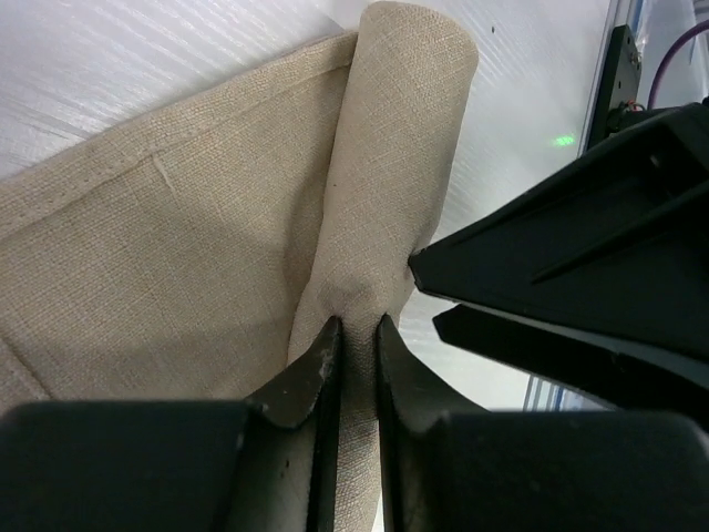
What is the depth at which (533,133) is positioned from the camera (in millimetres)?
278

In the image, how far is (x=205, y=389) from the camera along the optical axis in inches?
5.29

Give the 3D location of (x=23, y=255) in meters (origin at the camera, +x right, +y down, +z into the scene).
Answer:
(-0.076, -0.003, 0.097)

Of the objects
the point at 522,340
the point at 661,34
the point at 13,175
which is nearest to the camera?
the point at 13,175

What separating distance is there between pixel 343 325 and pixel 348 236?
0.029 m

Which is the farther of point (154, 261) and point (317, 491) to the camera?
point (154, 261)

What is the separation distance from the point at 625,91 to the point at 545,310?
0.359 meters

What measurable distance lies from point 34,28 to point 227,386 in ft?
0.346

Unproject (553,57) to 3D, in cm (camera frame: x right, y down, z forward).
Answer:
(12.8, -14.0, 28.5)

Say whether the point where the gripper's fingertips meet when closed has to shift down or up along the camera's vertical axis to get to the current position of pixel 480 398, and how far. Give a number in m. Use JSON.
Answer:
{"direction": "down", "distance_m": 0.064}

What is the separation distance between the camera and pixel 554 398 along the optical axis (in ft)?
1.186

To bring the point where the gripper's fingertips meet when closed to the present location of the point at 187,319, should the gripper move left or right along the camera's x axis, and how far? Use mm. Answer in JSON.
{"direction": "left", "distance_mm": 49}

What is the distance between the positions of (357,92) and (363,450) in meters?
0.121

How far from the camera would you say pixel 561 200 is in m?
0.125

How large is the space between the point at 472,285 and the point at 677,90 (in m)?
0.583

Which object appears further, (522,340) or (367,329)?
(522,340)

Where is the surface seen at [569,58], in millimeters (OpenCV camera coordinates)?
(149, -149, 305)

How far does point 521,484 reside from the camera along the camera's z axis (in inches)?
1.20

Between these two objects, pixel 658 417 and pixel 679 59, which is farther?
pixel 679 59

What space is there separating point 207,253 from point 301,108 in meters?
0.059

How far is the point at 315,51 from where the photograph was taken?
0.146 m

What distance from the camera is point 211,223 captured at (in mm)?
129

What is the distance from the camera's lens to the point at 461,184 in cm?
22.4

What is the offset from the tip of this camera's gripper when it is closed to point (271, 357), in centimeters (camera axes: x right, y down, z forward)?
(-2.9, 1.3, 0.2)

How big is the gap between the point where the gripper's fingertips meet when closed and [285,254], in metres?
0.034

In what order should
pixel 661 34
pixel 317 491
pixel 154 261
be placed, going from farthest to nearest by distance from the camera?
pixel 661 34
pixel 154 261
pixel 317 491

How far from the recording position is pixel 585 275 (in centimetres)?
11.4
